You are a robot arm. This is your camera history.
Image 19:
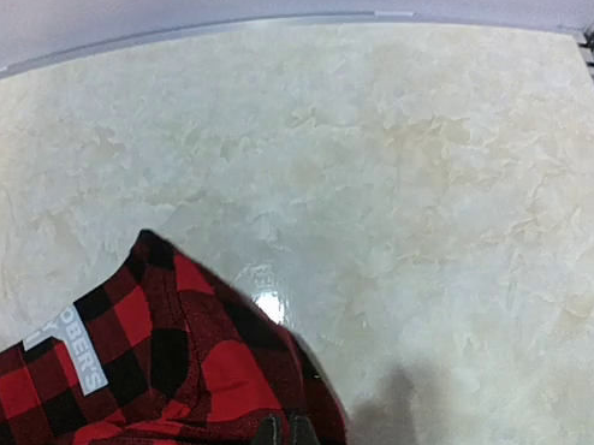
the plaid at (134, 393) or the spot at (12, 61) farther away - The spot at (12, 61).
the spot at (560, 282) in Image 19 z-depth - 29.4 cm.
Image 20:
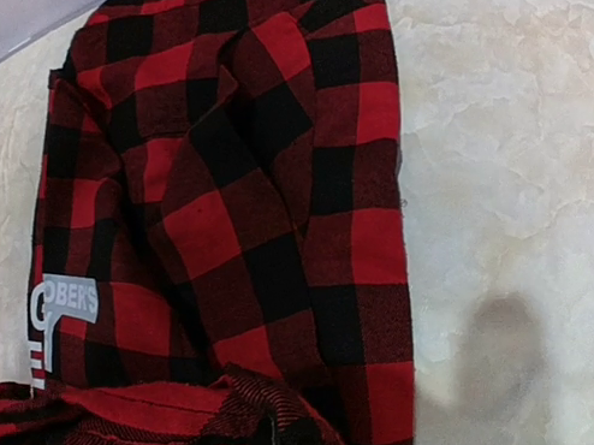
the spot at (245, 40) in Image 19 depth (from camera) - 38.8 cm.
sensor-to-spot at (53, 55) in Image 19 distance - 41.5 cm.
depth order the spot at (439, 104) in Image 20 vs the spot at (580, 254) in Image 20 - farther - The spot at (439, 104) in Image 20.
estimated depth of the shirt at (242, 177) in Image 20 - 21.4 cm.
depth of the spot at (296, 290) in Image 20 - 19.8 cm.
